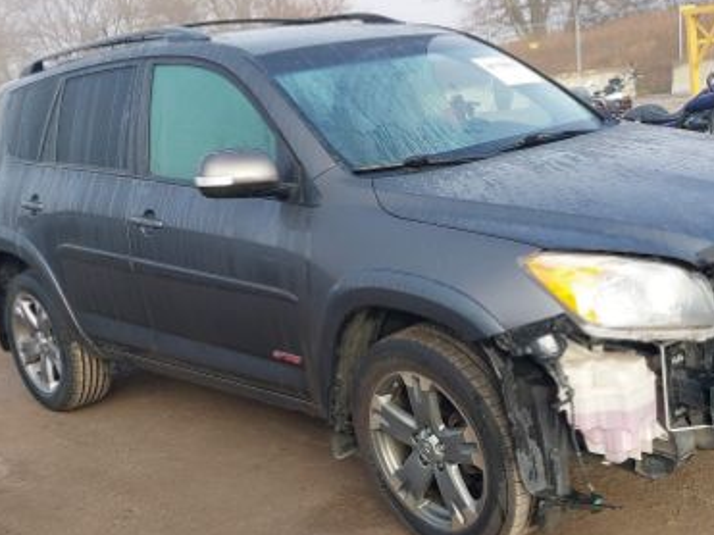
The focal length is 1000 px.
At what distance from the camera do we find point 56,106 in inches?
210

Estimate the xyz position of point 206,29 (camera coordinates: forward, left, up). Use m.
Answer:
(4.94, 0.72, 1.15)

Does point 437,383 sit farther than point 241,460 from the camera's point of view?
No

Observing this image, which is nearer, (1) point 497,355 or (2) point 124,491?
(1) point 497,355

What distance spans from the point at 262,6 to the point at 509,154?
54742mm

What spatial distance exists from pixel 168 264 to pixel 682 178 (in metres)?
2.17

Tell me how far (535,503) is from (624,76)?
2363cm

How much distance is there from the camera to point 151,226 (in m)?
4.41

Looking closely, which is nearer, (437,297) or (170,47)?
(437,297)

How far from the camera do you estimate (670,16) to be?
2777cm

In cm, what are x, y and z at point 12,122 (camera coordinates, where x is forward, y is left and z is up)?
(581, 193, 82)

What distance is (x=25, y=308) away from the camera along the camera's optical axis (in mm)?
5673

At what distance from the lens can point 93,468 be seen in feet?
15.6

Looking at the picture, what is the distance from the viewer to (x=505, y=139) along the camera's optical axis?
404 cm

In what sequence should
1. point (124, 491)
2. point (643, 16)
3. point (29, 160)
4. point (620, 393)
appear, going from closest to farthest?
point (620, 393)
point (124, 491)
point (29, 160)
point (643, 16)

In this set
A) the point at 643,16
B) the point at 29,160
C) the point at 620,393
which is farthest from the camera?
the point at 643,16

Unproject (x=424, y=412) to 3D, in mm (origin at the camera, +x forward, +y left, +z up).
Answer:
(3394, -230, -495)

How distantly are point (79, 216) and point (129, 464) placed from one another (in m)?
1.21

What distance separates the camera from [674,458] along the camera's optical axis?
300cm

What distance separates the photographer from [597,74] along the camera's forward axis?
2748 cm

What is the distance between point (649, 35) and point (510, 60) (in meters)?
25.0

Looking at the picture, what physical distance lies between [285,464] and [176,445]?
713 millimetres

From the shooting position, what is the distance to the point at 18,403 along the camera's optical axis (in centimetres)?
600
